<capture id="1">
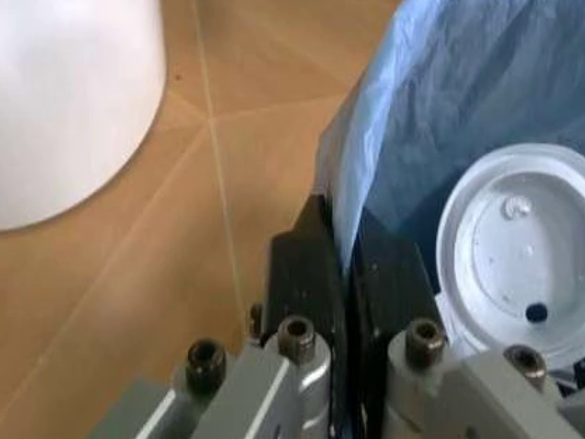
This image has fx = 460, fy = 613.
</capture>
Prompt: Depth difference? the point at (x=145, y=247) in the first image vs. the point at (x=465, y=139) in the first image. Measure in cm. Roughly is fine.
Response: approx. 28 centimeters

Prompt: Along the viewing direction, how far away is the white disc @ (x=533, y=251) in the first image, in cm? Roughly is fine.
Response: approx. 23 centimeters

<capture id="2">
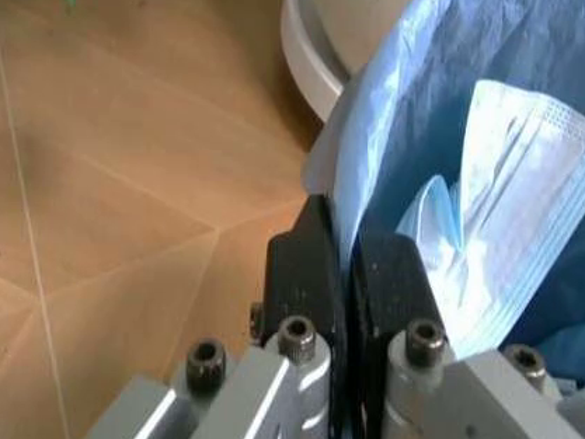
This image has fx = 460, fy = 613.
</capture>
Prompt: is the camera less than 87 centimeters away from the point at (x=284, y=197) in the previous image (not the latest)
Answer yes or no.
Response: yes

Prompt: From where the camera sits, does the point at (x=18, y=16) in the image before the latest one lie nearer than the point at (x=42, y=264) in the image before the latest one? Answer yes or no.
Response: yes

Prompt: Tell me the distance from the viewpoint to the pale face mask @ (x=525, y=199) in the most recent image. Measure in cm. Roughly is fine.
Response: approx. 21 centimeters

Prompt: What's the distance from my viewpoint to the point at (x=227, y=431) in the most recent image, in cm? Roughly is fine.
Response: approx. 7 centimeters

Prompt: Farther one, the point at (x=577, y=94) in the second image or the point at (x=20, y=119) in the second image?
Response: the point at (x=20, y=119) in the second image

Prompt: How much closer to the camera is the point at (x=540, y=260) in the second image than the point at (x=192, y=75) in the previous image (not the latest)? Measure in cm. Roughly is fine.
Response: 37 centimeters

